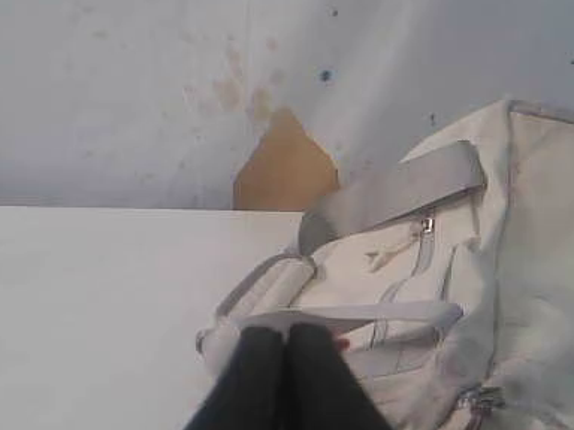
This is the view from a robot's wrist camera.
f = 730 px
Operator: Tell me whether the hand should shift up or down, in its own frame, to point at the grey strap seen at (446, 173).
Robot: down
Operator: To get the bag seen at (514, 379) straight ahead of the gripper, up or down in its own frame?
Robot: down
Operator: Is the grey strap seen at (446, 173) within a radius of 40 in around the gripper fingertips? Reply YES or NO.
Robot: YES
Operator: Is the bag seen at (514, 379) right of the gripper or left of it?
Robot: right
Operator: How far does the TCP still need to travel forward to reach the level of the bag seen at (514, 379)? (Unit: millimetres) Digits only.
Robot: 176
